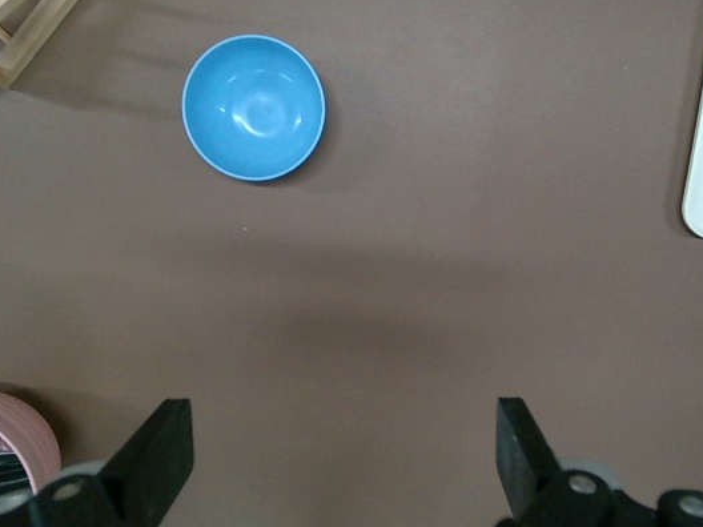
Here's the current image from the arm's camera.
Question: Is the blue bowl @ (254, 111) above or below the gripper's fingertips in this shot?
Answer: Above.

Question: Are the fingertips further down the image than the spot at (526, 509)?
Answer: No.

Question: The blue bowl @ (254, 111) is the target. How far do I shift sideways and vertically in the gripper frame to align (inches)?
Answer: 4.5 in to the left and 5.3 in up.

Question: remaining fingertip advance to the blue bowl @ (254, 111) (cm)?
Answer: 36.9 cm.

